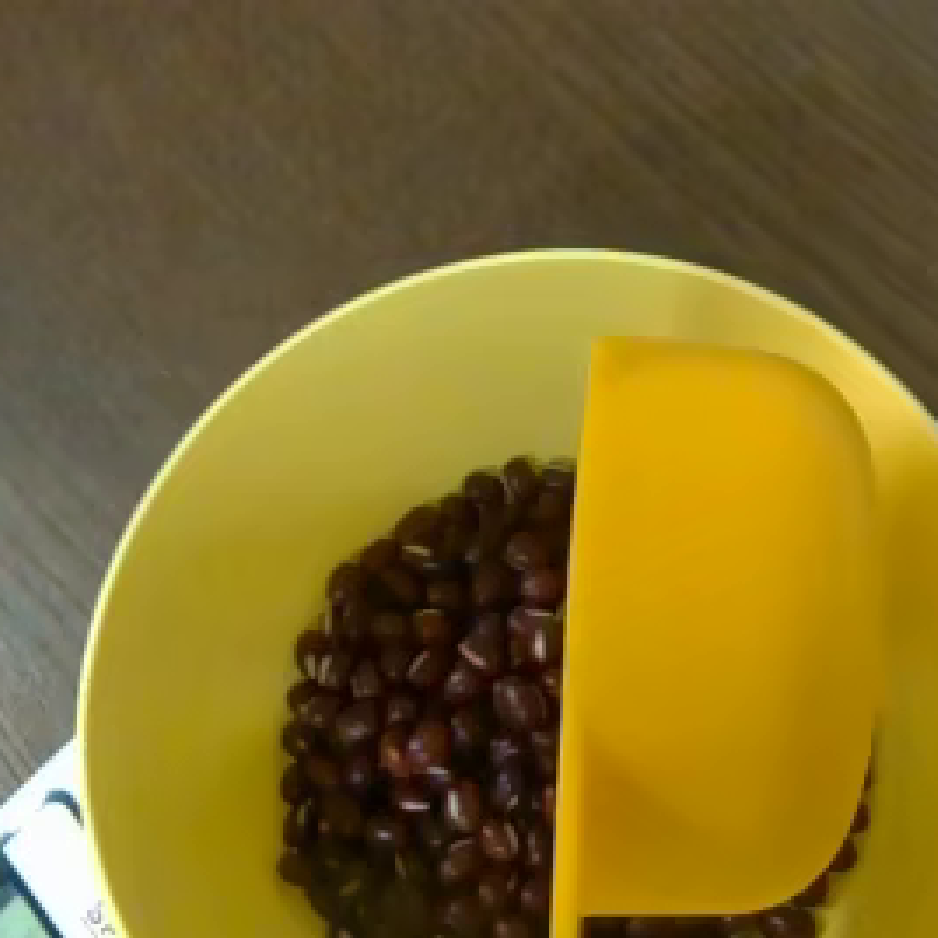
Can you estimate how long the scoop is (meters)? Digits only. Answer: 0.057
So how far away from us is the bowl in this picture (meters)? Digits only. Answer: 0.171
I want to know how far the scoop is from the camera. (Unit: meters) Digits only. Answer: 0.106
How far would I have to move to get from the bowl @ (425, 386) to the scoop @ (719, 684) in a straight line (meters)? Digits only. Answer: 0.085
